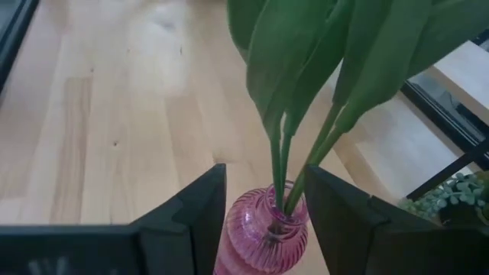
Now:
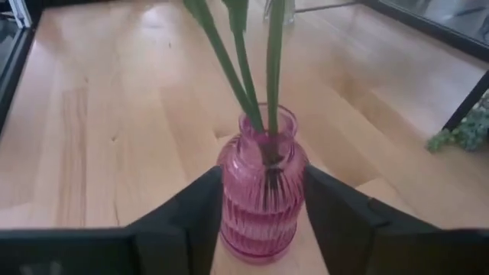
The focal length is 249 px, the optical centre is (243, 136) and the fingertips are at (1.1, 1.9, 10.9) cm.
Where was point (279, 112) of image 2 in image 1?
[301, 199]
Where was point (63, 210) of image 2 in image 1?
[58, 209]
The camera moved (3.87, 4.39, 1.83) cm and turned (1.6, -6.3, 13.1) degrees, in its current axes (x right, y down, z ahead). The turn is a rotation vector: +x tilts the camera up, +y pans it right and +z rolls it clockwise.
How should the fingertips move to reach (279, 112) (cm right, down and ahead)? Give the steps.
Match in image 1: (301, 199)
Lens distortion: small
Without the rotation = (301, 199) rotated by (-1.6, 6.3, -13.1) degrees = (345, 190)
Disparity in y = 190 − 112 = 78 px
Pixels from centre = 190 − 136 = 54 px
Depth = (focal length × move down − pixels from centre × move ahead) / disparity = (249 × 4.39 − 54 × 1.83) / 78 = (1093.11 − 98.82) / 78 = 994.29 / 78 = 12.7 cm
Right of the camera = (x − centre x) × depth / focal length = (279 − 243) × 12.7 / 249 = 1.8 cm
Down from the camera = (y − centre y) × depth / focal length = (112 − 136) × 12.7 / 249 = -1.2 cm
Offset = (right, down, depth) − fingertips = (1.8, -1.2, 12.7) − (1.1, 1.9, 10.9) = (0.7, -3.1, 1.8) cm
Is that point where the fingertips would close? no
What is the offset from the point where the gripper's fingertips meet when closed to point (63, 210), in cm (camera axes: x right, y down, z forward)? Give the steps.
Match in image 1: (58, 209)
Lens distortion: small
Without the rotation = (58, 209) rotated by (-1.6, 6.3, -13.1) degrees = (116, 246)
Disparity in x = 116 − 63 = 53 px
Pixels from centre = 116 − 243 = -127 px
Depth = (focal length × move right − pixels from centre × move ahead) / disparity = (249 × 3.87 − (-127) × 1.83) / 53 = (963.63 − (-232.41)) / 53 = 1196.04 / 53 = 22.6 cm
Right of the camera ≈ -16.6 cm
Down from the camera ≈ 6.8 cm
Offset = (right, down, depth) − fingertips = (-16.6, 6.8, 22.6) − (1.1, 1.9, 10.9) = (-17.7, 4.9, 11.7) cm
Is that point where the fingertips would close? no
